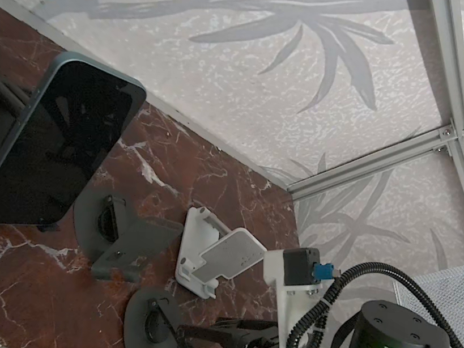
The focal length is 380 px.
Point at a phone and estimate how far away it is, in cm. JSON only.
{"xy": [83, 106], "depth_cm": 26.3}
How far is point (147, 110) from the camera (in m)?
0.514
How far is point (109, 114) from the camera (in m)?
0.283
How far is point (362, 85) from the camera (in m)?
0.635
